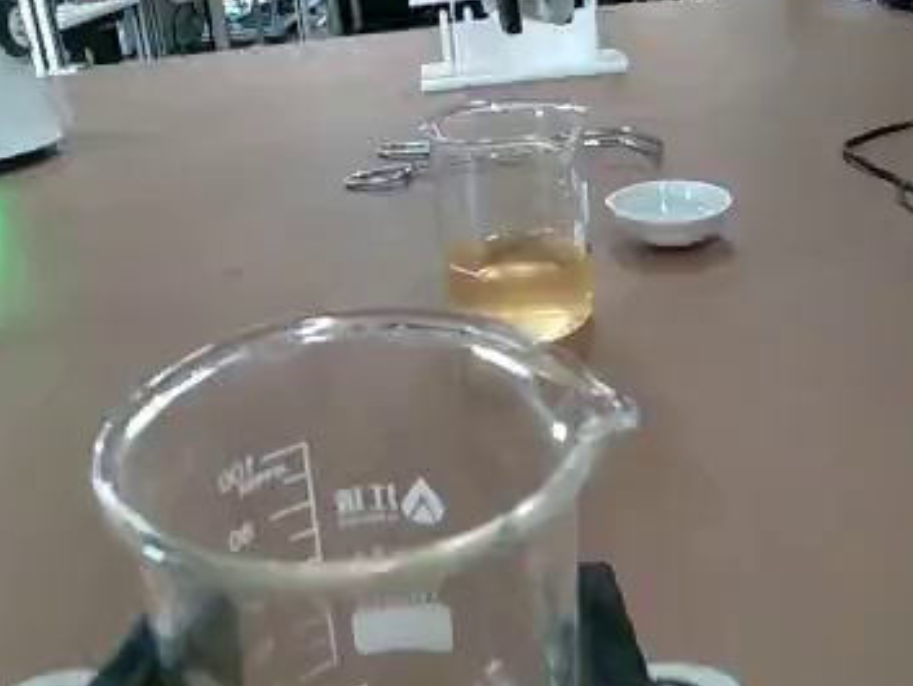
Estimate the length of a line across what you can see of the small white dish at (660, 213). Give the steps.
Actual size ≈ 6.0 cm
Edges: (611, 213), (725, 213)
Size in the image = 725 - 611 = 114 px
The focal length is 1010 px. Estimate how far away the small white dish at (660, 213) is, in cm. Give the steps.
Distance = focal length × actual size / size in the image = 1010 × 6.0 / 114 = 53.2 cm
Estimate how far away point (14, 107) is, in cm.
91.5
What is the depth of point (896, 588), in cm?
28.5
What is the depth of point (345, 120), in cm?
96.2
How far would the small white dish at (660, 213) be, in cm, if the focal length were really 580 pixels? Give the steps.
Distance = focal length × actual size / size in the image = 580 × 6.0 / 114 = 30.5 cm
